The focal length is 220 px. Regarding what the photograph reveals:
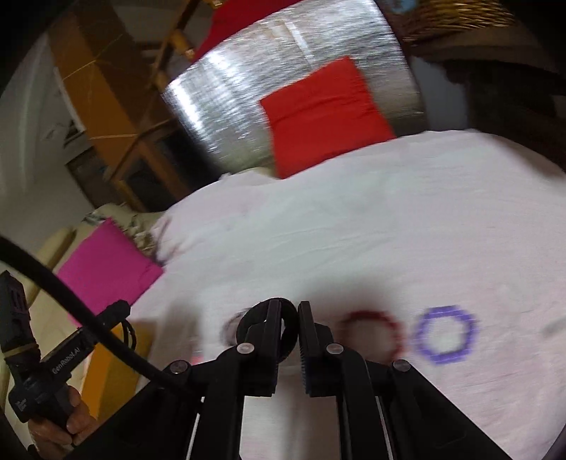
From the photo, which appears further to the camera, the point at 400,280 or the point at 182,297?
the point at 182,297

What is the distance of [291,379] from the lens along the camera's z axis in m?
0.175

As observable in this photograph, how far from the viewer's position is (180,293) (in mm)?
407

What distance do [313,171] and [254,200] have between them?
6.56 inches

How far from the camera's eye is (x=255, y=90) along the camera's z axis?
696 millimetres

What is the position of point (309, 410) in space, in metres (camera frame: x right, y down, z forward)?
(0.020, 0.136, 0.145)

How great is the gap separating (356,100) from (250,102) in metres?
0.439

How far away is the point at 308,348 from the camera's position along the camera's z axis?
0.252ft

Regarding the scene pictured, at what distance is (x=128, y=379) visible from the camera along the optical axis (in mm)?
244

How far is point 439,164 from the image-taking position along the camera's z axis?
289 millimetres

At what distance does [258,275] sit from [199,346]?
137 mm

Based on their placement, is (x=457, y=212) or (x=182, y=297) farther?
(x=182, y=297)

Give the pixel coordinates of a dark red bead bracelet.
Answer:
[371,333]

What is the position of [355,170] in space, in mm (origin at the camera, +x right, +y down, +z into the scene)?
(143, -162, 413)

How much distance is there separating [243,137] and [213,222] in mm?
517

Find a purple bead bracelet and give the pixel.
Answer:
[446, 334]

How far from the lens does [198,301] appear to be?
348 millimetres

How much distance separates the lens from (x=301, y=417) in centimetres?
14.3

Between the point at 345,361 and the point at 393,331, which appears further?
the point at 393,331
